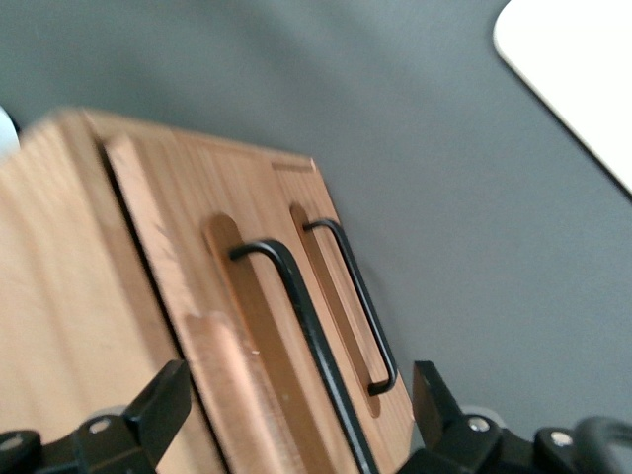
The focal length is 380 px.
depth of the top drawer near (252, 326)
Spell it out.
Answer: two hundred four millimetres
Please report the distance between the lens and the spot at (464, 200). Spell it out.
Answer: four hundred twenty-one millimetres
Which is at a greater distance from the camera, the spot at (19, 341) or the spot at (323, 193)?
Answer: the spot at (323, 193)
